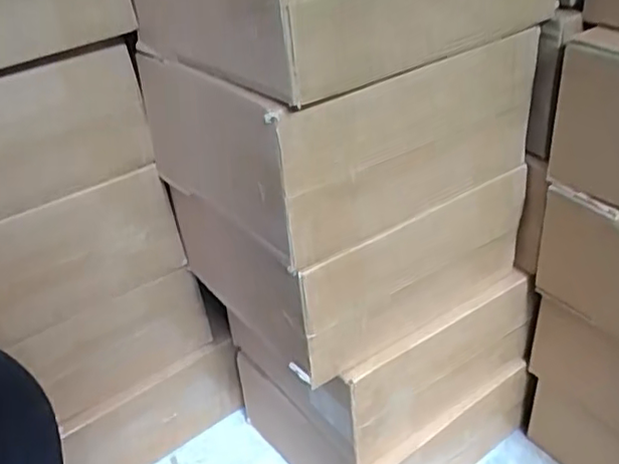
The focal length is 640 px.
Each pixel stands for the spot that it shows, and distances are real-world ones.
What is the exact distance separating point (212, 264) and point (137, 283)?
0.306 feet

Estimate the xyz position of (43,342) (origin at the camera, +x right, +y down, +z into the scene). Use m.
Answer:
(-0.269, 0.112, 0.650)

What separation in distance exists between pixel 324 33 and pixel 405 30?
72 mm

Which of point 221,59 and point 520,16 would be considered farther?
point 221,59

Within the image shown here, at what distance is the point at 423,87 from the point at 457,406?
362 millimetres

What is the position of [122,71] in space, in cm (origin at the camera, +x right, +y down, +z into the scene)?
(-16.6, -14.2, 57.0)

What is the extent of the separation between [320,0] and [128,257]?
380 mm

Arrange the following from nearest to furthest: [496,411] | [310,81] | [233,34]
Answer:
[310,81], [233,34], [496,411]

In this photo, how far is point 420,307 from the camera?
586 millimetres

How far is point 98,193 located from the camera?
0.609 m

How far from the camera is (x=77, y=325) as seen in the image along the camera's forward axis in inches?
26.28

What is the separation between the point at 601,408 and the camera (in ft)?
2.251

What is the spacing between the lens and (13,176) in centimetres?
58.2

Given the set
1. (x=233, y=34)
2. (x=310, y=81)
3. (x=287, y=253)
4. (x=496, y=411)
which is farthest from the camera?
(x=496, y=411)

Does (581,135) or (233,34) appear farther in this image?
(233,34)

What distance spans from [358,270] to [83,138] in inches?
10.40

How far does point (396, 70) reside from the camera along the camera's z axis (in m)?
0.450

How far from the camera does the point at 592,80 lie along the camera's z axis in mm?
504

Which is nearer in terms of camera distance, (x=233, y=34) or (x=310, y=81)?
(x=310, y=81)

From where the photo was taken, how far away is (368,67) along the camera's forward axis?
0.435 meters

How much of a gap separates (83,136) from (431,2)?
311mm

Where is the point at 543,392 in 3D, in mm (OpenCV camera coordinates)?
(268, 184, 739)

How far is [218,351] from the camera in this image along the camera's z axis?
0.783 meters
